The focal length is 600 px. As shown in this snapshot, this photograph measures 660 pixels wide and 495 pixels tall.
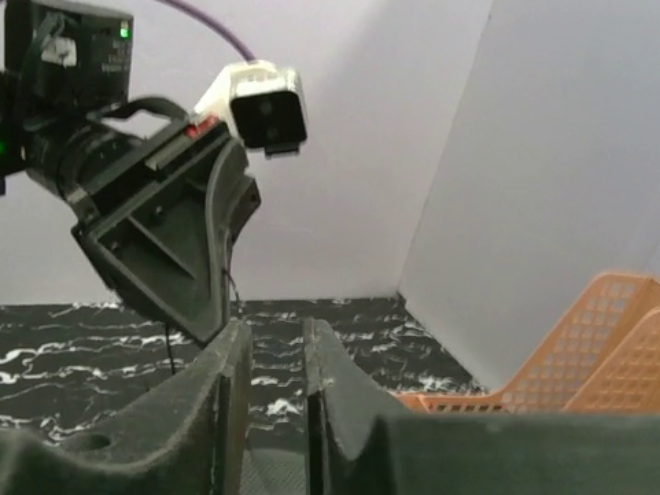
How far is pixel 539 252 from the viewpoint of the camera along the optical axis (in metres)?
0.886

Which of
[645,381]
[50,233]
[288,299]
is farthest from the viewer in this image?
[288,299]

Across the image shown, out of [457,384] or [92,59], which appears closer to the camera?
[92,59]

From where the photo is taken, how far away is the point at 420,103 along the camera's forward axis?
997mm

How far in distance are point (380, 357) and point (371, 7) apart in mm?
526

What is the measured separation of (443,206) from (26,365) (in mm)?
706

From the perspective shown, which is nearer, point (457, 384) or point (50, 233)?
point (50, 233)

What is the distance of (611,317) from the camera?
73.3 centimetres

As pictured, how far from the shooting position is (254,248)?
0.986 metres

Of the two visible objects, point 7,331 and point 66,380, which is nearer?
point 66,380

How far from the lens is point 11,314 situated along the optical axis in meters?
0.781

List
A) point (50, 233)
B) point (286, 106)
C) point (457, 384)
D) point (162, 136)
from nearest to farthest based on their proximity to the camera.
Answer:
point (162, 136)
point (286, 106)
point (50, 233)
point (457, 384)

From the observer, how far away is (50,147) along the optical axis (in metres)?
0.342

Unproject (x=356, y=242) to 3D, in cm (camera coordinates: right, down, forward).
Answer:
(4.5, -0.9, 107.0)

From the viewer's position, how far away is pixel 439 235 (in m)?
1.067

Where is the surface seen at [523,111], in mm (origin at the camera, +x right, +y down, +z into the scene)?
(292, -205, 916)

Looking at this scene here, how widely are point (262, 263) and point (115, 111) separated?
2.193 feet

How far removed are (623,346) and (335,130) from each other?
0.523 meters

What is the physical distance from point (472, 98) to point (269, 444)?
0.654 m

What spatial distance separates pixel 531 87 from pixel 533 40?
70 mm

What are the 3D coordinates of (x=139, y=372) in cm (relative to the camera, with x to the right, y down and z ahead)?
(-24.3, 15.9, 74.3)

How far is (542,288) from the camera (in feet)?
2.875

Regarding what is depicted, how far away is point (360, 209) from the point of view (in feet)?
3.421
